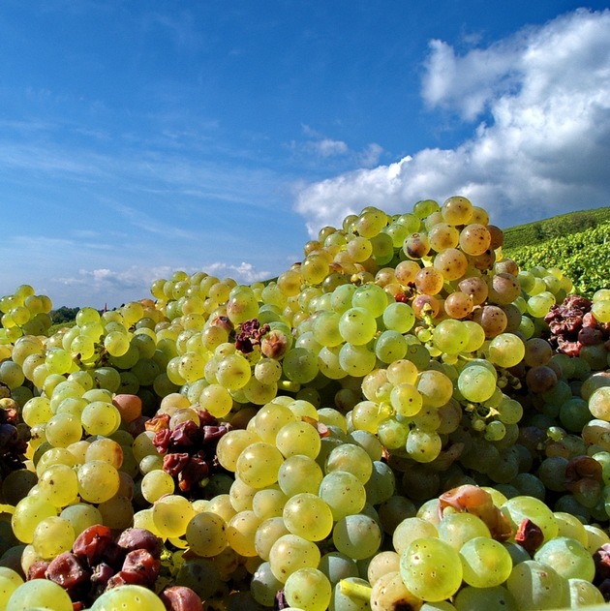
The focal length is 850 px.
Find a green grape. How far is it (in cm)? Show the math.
Pixel: (431, 568)
Endpoints: (411, 542), (451, 595)
Apparent size = √((451 - 411)² + (595 - 542)²) = 66 px
True size ≈ 1.5 cm
Depth = focal length · true size / apparent size = 850 · 1.5 / 66 = 19.3 cm
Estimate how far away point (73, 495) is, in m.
0.25
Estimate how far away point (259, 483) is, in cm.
24.0
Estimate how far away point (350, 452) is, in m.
0.24
